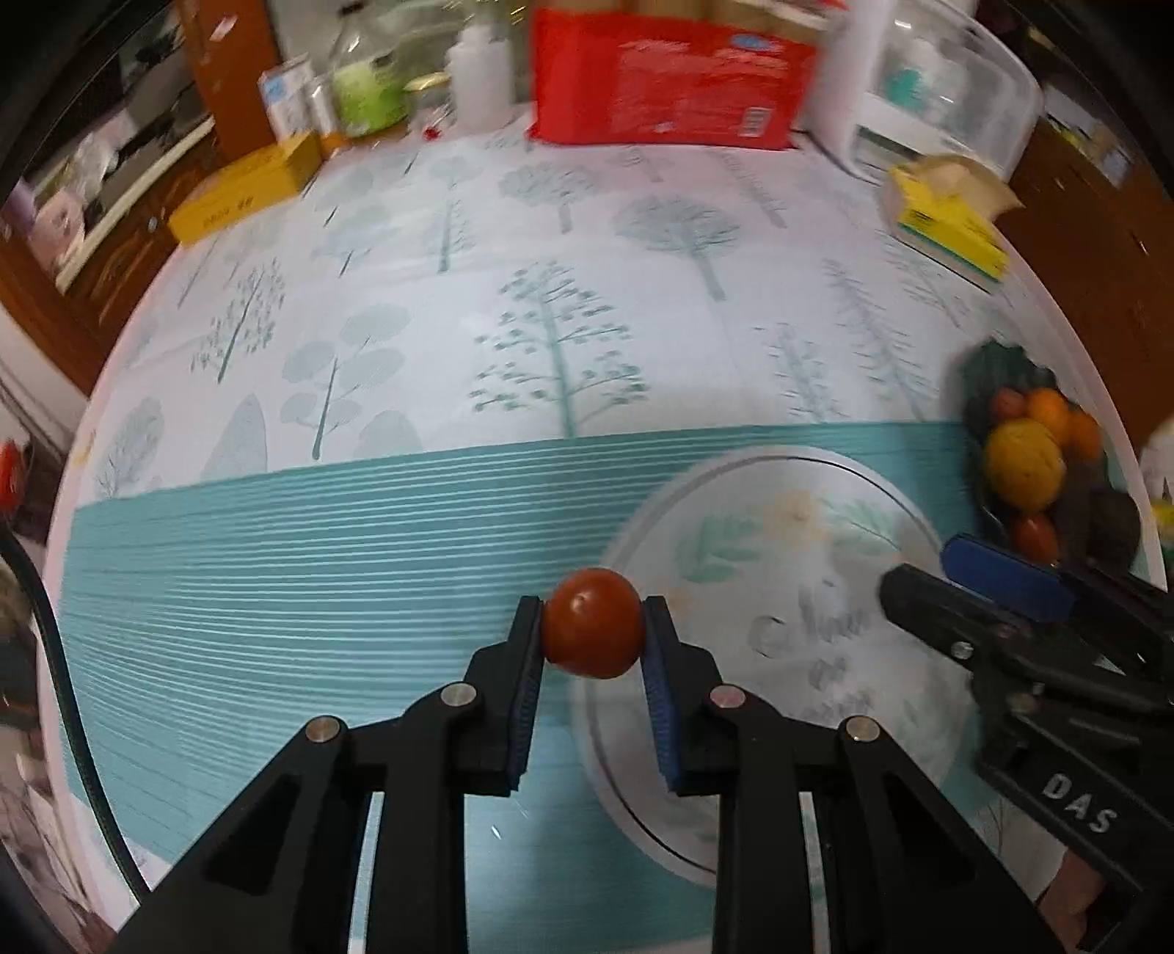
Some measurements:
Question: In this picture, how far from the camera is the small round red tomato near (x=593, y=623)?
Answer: 10 cm

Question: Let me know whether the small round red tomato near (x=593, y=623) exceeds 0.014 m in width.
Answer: yep

